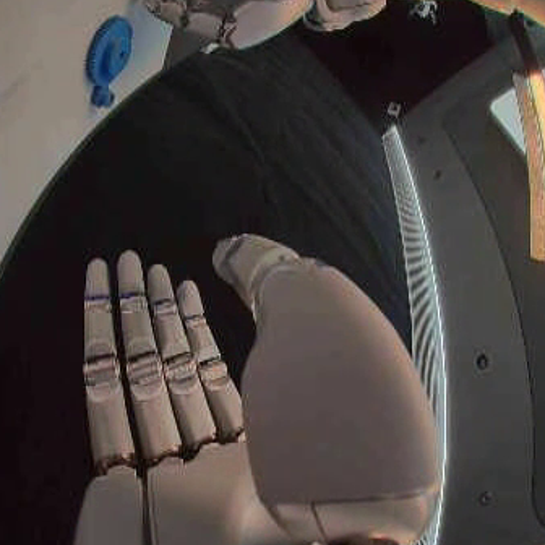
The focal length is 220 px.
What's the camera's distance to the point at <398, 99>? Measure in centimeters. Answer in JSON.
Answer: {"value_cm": 208.7}
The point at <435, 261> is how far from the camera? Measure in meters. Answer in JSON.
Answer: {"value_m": 1.490}
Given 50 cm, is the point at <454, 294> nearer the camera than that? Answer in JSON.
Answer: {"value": false}
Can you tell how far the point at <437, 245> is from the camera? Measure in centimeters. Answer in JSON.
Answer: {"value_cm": 150.6}
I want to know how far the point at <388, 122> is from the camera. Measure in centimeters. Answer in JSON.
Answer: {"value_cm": 233.0}
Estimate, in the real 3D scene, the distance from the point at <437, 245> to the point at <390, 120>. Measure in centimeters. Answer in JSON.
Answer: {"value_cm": 155.2}
